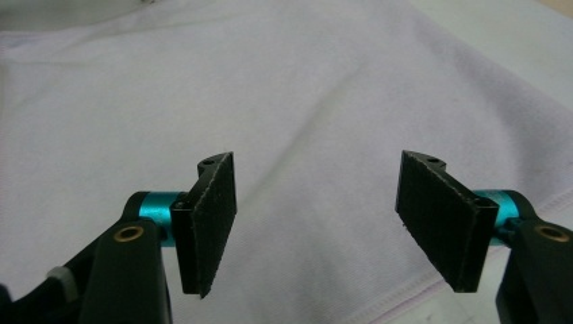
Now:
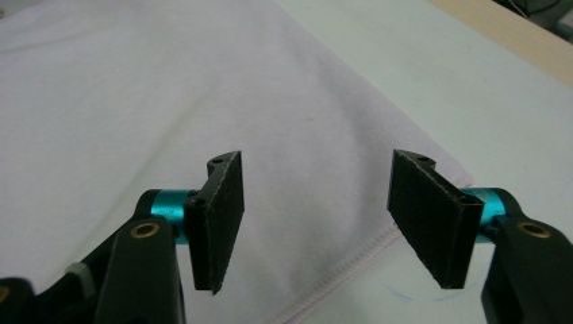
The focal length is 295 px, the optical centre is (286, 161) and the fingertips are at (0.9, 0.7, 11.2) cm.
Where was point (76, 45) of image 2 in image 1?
[224, 25]
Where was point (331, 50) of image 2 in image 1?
[466, 44]
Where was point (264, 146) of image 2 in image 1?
[418, 118]
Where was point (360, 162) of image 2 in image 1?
[512, 141]
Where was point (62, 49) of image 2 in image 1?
[212, 28]
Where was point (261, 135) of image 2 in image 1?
[415, 109]
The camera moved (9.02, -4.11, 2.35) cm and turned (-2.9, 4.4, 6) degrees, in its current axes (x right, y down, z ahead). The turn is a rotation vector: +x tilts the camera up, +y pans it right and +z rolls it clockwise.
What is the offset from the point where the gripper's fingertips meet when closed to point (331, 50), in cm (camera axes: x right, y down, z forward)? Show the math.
In image 1: (466, 44)
Lens distortion: small
Corrected for the turn = (466, 44) rotated by (2.9, -4.4, -6) degrees = (426, 15)
Parallax in x = 426 - 331 = 95 px
Pixels from centre = 426 - 286 = 140 px
Depth = (focal length · move right - pixels from centre · move ahead) / parallax = (295 · 9.02 - 140 · 2.35) / 95 = (2660.9 - 329) / 95 = 2331.9 / 95 = 24.5 cm
Right of the camera = (x - centre x) · depth / focal length = (331 - 286) · 24.5 / 295 = 3.7 cm
Down from the camera = (y - centre y) · depth / focal length = (50 - 161) · 24.5 / 295 = -9.2 cm
Offset = (right, down, depth) - fingertips = (3.7, -9.2, 24.5) - (0.9, 0.7, 11.2) = (2.8, -9.9, 13.3) cm
Is that point where the fingertips would close? no
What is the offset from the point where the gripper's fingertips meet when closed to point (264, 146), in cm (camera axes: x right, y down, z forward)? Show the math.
In image 1: (418, 118)
Lens distortion: small
Corrected for the turn = (418, 118) rotated by (2.9, -4.4, -6) degrees = (387, 92)
Parallax in x = 387 - 264 = 123 px
Pixels from centre = 387 - 286 = 101 px
Depth = (focal length · move right - pixels from centre · move ahead) / parallax = (295 · 9.02 - 101 · 2.35) / 123 = (2660.9 - 237.35) / 123 = 2423.55 / 123 = 19.7 cm
Right of the camera = (x - centre x) · depth / focal length = (264 - 286) · 19.7 / 295 = -1.5 cm
Down from the camera = (y - centre y) · depth / focal length = (146 - 161) · 19.7 / 295 = -1.0 cm
Offset = (right, down, depth) - fingertips = (-1.5, -1.0, 19.7) - (0.9, 0.7, 11.2) = (-2.4, -1.7, 8.5) cm
Is that point where the fingertips would close? no
